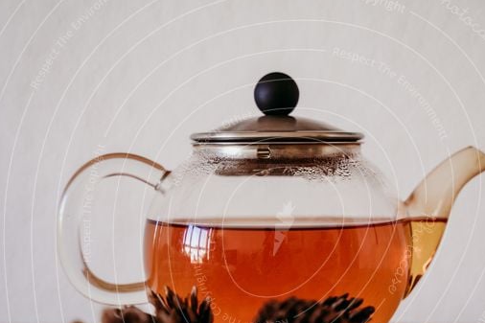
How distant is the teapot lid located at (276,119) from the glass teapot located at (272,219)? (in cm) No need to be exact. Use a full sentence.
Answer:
Going straight from the glass teapot located at (272,219) to the teapot lid located at (276,119) covers 4 centimetres.
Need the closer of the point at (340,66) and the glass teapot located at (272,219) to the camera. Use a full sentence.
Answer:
Between the point at (340,66) and the glass teapot located at (272,219), the one more in the foreground is the glass teapot located at (272,219).
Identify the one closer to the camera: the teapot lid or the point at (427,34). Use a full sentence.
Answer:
The nearer to the camera, of the teapot lid and the point at (427,34), is the teapot lid.
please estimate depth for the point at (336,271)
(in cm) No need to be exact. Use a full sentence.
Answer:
Relative to the camera, the point at (336,271) sits at a depth of 51 centimetres.
